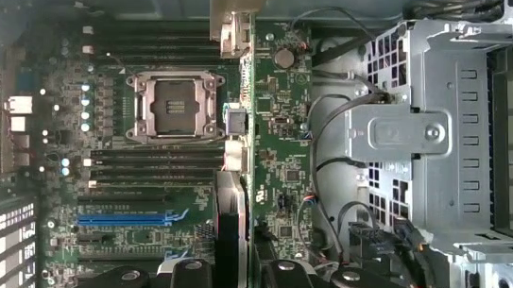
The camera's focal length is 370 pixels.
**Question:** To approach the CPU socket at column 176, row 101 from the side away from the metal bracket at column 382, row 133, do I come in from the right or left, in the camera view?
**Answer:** Left

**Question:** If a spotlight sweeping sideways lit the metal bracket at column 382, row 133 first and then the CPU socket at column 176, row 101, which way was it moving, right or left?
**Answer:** Left

